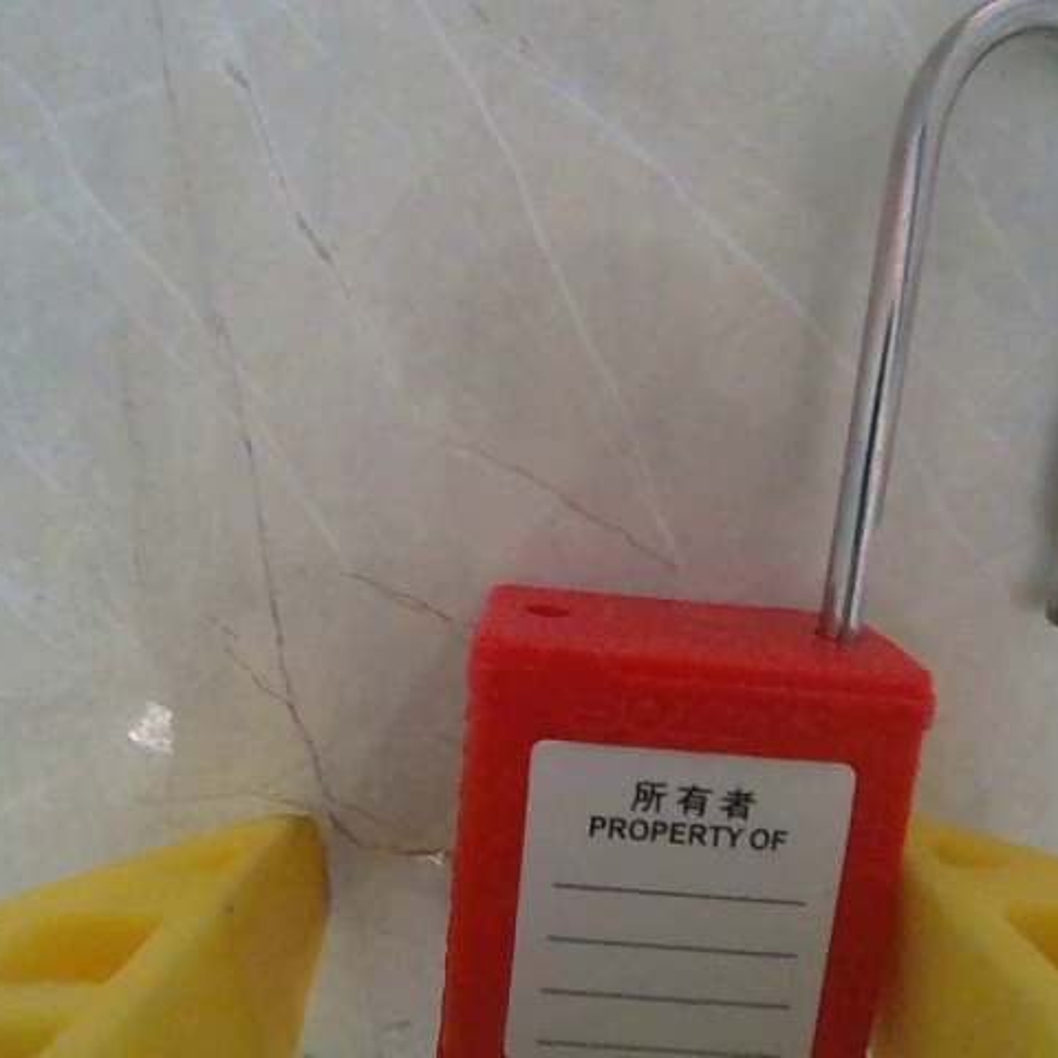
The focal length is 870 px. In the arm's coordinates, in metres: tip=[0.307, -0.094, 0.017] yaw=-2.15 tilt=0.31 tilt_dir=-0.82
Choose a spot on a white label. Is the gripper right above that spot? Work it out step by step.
White label: at (682, 871)
Where the gripper would land: (581, 859)
Gap right in the image: about 0.007 m
Gap up in the image: about 0.009 m
Image right, in the arm's axes = (cos(yaw), sin(yaw)) = (cos(-2.15), sin(-2.15)) = (-0.547, -0.837)
Image up, in the arm's axes = (-sin(yaw), cos(yaw)) = (0.837, -0.547)
Move = gap right * image right + gap up * image up = 0.007 * (-0.547, -0.837) + 0.009 * (0.837, -0.547) = (0.004, -0.011) m
New position = tip + move = (0.307, -0.094) + (0.004, -0.011) = (0.311, -0.105) m
Length of the move = sqrt(0.004^2 + (-0.011)^2) = 0.012 m
Lined up (within 0.02 m)? 0.012 < 0.02, so yes
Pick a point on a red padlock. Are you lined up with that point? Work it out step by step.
Red padlock: at (691, 770)
Where the gripper would land: (581, 859)
Gap right in the image: about 0.008 m
Gap up in the image: about 0.019 m
Image right, in the arm's axes = (cos(yaw), sin(yaw)) = (cos(-2.15), sin(-2.15)) = (-0.547, -0.837)
Image up, in the arm's axes = (-sin(yaw), cos(yaw)) = (0.837, -0.547)
Move = gap right * image right + gap up * image up = 0.008 * (-0.547, -0.837) + 0.019 * (0.837, -0.547) = (0.012, -0.017) m
New position = tip + move = (0.307, -0.094) + (0.012, -0.017) = (0.319, -0.111) m
Length of the move = sqrt(0.012^2 + (-0.017)^2) = 0.021 m
Lined up (within 0.02 m)? 0.021 >= 0.02, so no
